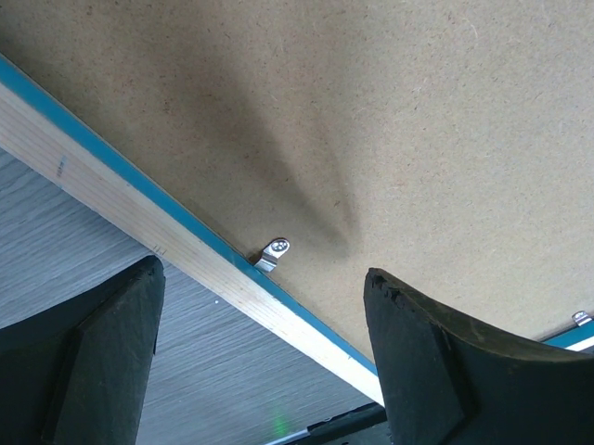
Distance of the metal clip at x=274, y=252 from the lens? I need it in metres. 0.164 metres.
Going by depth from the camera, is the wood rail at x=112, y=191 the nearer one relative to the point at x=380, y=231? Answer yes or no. Yes.
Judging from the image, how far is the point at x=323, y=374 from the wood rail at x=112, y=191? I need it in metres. 0.188 metres.
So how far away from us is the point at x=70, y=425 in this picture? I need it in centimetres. 7.5 centimetres.
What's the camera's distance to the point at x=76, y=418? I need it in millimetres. 78 millimetres.
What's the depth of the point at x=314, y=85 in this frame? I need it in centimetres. 11.9 centimetres.
